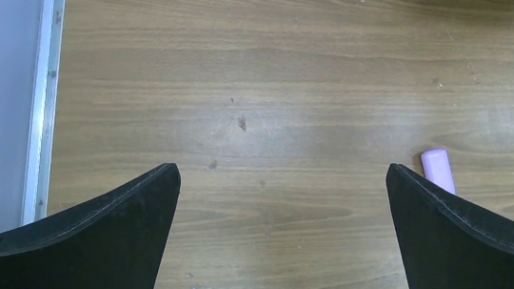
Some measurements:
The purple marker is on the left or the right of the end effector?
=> right
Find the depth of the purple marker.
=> 34.0cm, roughly.
